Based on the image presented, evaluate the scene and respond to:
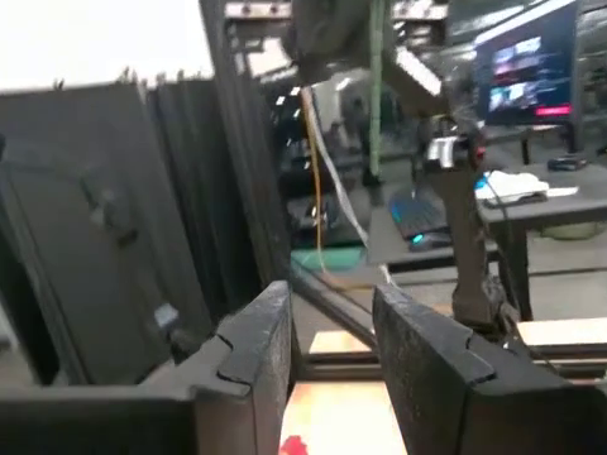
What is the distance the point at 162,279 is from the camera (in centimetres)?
259.1

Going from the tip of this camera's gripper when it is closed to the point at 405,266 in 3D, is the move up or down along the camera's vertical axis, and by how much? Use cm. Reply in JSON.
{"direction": "down", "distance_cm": 8.9}

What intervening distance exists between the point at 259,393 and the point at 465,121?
56.5 centimetres

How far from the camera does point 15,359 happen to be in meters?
3.08

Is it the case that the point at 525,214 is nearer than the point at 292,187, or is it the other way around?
the point at 525,214

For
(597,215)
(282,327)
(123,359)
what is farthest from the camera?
(123,359)

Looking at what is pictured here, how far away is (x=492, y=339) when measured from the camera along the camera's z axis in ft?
2.25

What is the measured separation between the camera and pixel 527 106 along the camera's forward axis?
1.17m

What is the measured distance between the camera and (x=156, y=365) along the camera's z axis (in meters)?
2.59

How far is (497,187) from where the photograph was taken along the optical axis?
48.38 inches

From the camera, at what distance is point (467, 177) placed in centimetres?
57.0

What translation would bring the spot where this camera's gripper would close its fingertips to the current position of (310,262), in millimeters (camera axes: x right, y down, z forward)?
(55, 299, 3657)

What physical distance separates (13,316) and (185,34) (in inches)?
83.79

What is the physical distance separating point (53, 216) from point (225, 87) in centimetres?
186.4

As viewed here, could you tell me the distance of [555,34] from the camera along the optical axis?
1.02m

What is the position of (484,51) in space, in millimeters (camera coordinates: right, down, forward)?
(611, -594, 1378)

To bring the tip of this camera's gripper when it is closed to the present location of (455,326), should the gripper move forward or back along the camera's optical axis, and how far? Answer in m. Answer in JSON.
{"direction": "back", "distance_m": 0.031}

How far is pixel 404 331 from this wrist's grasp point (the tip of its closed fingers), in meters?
0.03

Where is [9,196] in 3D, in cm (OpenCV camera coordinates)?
(-144.5, -15.2, 198.5)

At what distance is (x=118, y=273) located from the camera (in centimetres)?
238.4

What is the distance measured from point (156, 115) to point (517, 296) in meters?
2.27

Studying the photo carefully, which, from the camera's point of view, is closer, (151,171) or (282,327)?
(282,327)

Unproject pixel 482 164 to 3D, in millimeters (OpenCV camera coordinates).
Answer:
(245, -86, 562)

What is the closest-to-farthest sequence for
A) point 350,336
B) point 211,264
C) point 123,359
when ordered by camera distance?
point 350,336, point 123,359, point 211,264

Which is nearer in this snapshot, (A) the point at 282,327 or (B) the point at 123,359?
(A) the point at 282,327

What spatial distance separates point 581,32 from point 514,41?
268 millimetres

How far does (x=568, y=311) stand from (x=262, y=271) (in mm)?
2202
